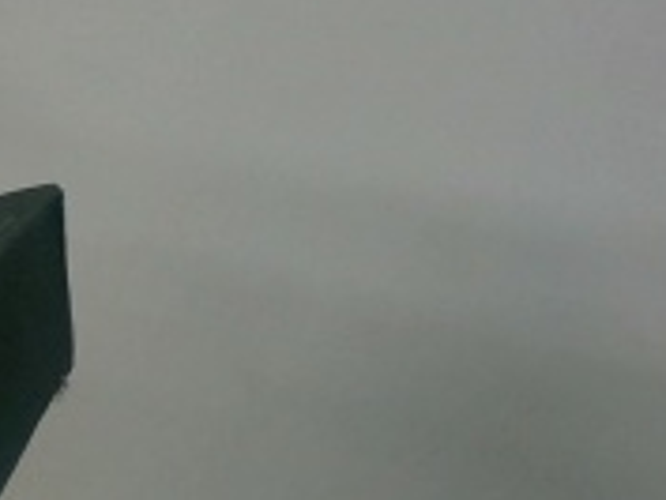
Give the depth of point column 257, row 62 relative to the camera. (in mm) 213
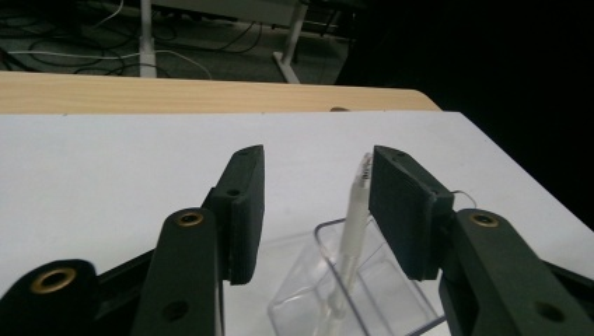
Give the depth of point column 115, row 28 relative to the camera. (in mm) 1506
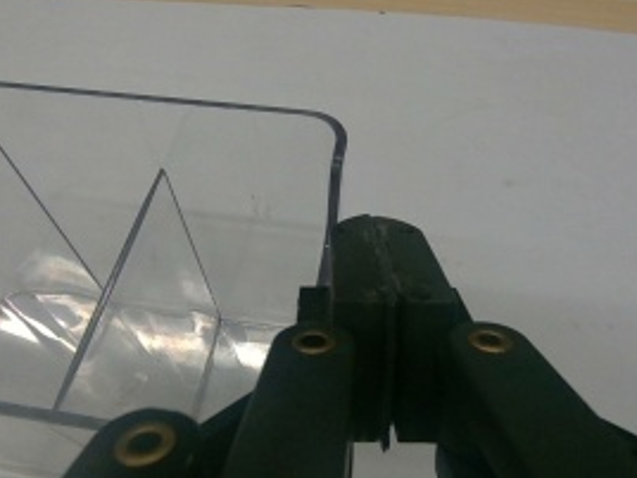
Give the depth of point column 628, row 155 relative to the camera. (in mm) 230
